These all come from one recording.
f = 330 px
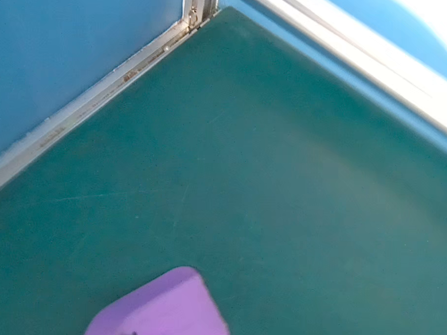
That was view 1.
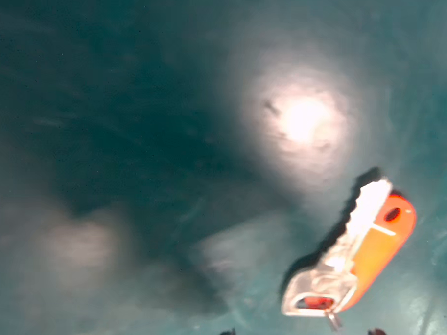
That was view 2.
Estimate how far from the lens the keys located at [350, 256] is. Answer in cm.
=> About 10.1 centimetres
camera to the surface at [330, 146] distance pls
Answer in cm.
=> About 8.1 centimetres
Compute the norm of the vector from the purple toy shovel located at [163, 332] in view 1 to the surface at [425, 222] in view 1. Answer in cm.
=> About 28.3 centimetres
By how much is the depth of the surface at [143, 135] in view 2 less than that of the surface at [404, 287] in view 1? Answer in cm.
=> 22.2 centimetres
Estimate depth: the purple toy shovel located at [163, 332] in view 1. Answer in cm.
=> About 24.6 centimetres
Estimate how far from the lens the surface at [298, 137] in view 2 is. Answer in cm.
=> About 7.8 centimetres
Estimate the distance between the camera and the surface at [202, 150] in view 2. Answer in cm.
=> About 7.7 centimetres
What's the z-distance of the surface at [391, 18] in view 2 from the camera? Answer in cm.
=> About 6.6 centimetres
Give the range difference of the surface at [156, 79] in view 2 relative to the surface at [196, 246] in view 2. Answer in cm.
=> About -2.3 centimetres
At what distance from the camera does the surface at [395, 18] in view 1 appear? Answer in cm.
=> About 32.7 centimetres
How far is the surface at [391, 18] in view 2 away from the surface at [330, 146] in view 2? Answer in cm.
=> About 3.2 centimetres
